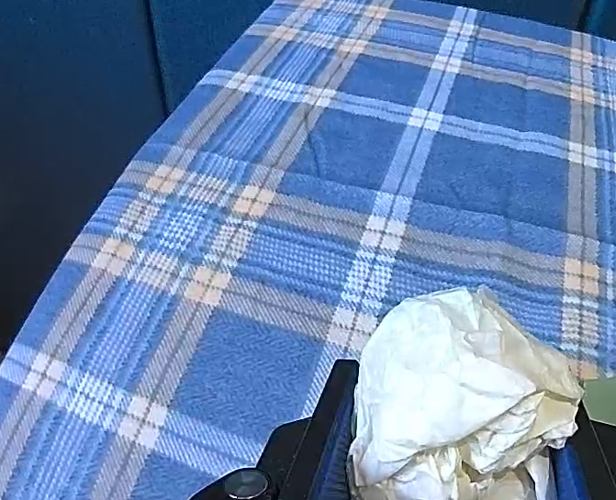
**Question:** What's the camera's distance to the spot at pixel (318, 492)? In centimeters, please.
**Answer:** 8.1

**Question:** For this image, determine the depth of the spot at pixel (88, 138). In centimeters, please.
**Answer:** 48.9

**Question:** camera to the spot at pixel (547, 257) distance pls
In centimeters, please.
**Answer:** 17.5

